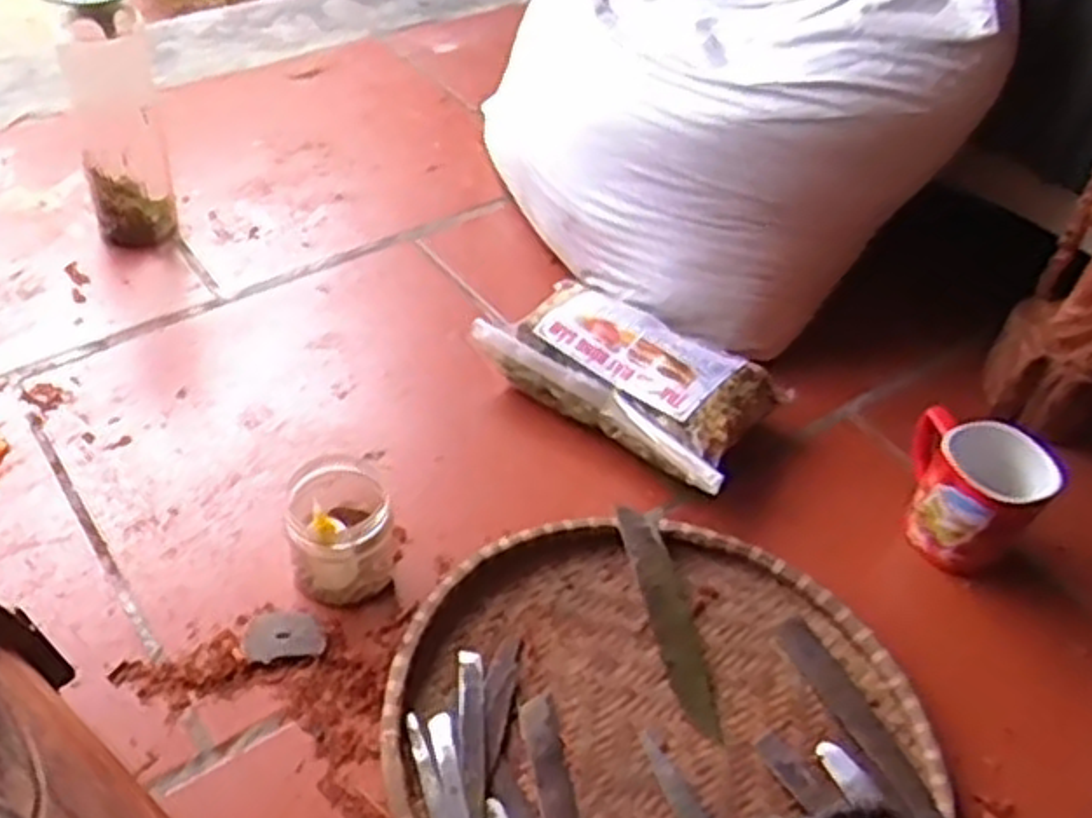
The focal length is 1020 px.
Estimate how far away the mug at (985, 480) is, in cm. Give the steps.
Opposite edges: (947, 410), (948, 572)
True size ≈ 11.8 cm
Apparent size = √((948 - 947)² + (572 - 410)²) = 162 px
Depth = focal length · true size / apparent size = 1020 · 11.8 / 162 = 74.3 cm
